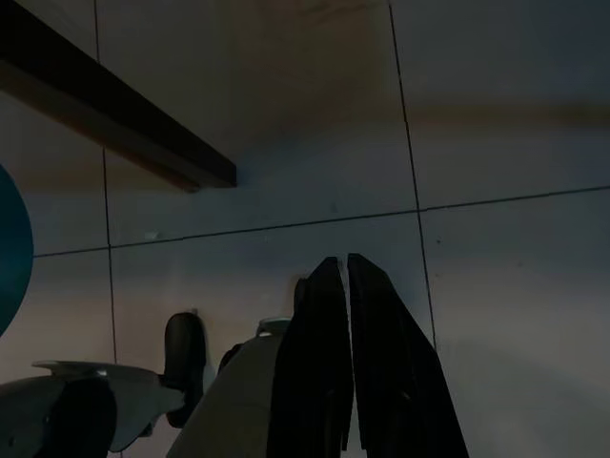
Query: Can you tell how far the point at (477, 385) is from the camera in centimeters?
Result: 61.5
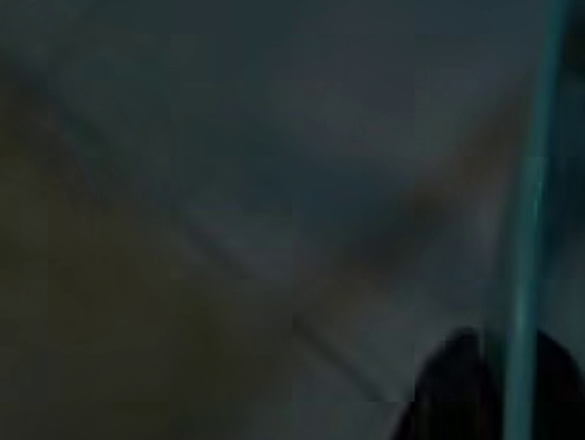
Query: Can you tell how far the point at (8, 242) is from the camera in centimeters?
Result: 88.3
